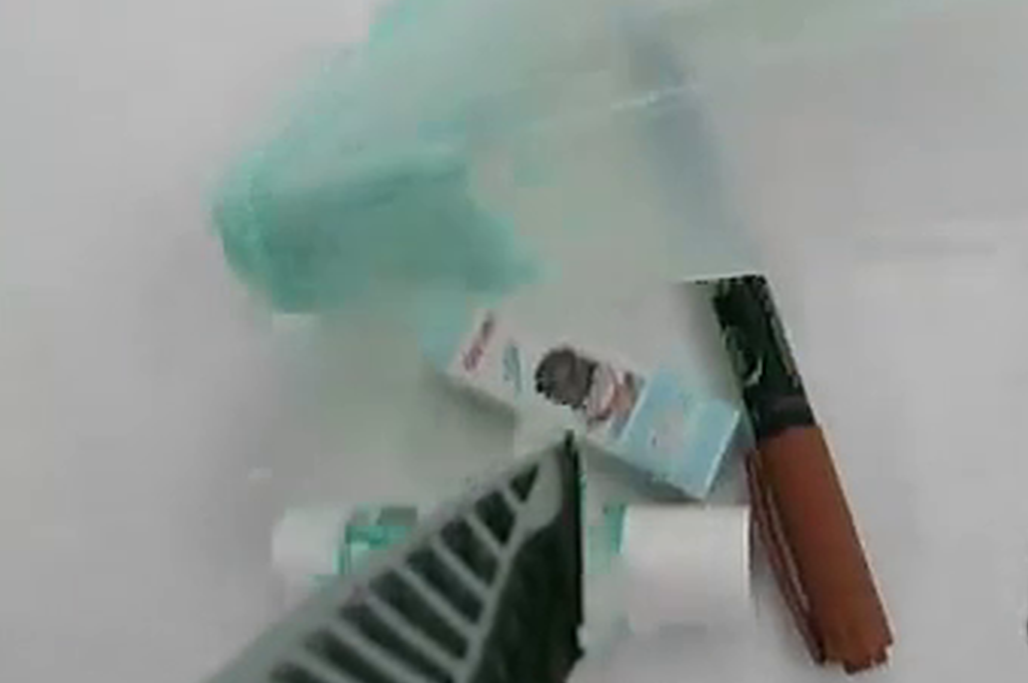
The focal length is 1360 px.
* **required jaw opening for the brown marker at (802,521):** 0.6 in
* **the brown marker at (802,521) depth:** 9.2 in
